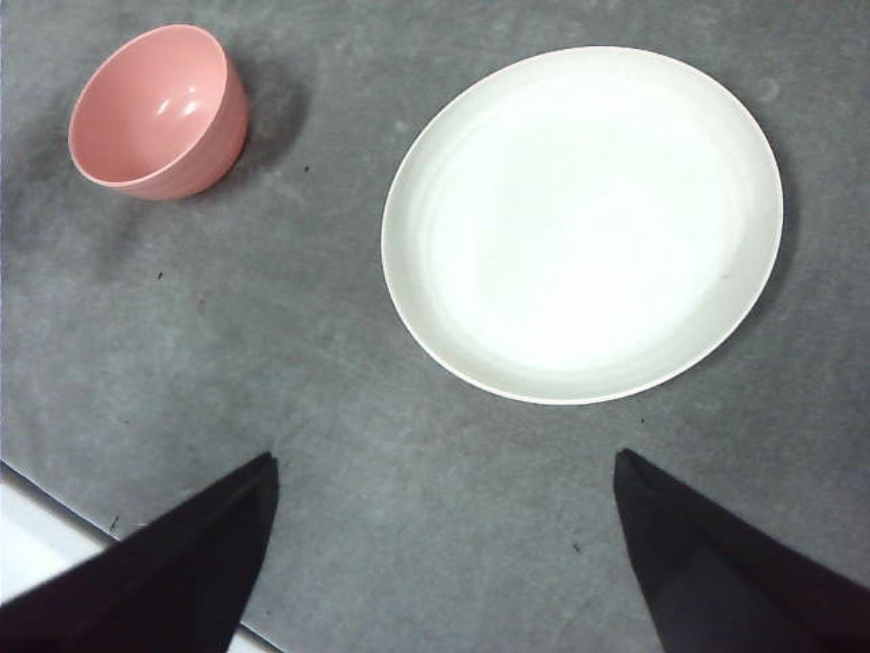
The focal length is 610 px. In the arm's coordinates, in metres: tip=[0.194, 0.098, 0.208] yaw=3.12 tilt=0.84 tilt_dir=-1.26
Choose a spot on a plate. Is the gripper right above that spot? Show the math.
Plate: at (582, 222)
Going straight down, the gripper lands at: (581, 541)
Error right in the picture ≈ 0.015 m
Error up in the picture ≈ 0.164 m
Picture right, in the arm's axes = (cos(yaw), sin(yaw)) = (cos(3.12), sin(3.12)) = (-1.000, 0.022)
Picture up, in the arm's axes = (-sin(yaw), cos(yaw)) = (-0.022, -1.000)
Move = error right × picture right + error up × picture up = 0.015 × (-1.000, 0.022) + 0.164 × (-0.022, -1.000) = (-0.019, -0.164) m
Goal = tip + move = (0.194, 0.098) + (-0.019, -0.164) = (0.175, -0.066) m
Length of the move = √((-0.019)² + (-0.164)²) = 0.165 m
Lined up (within 0.02 m)? 0.165 ≥ 0.02, so no
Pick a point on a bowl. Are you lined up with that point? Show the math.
Bowl: at (161, 112)
Going straight down, the gripper lands at: (581, 541)
Error right in the picture ≈ -0.268 m
Error up in the picture ≈ 0.291 m
Picture right, in the arm's axes = (cos(yaw), sin(yaw)) = (cos(3.12), sin(3.12)) = (-1.000, 0.022)
Picture up, in the arm's axes = (-sin(yaw), cos(yaw)) = (-0.022, -1.000)
Move = error right × picture right + error up × picture up = -0.268 × (-1.000, 0.022) + 0.291 × (-0.022, -1.000) = (0.262, -0.297) m
Goal = tip + move = (0.194, 0.098) + (0.262, -0.297) = (0.456, -0.199) m
Length of the move = √(0.262² + (-0.297)²) = 0.396 m
Lined up (within 0.02 m)? 0.396 ≥ 0.02, so no
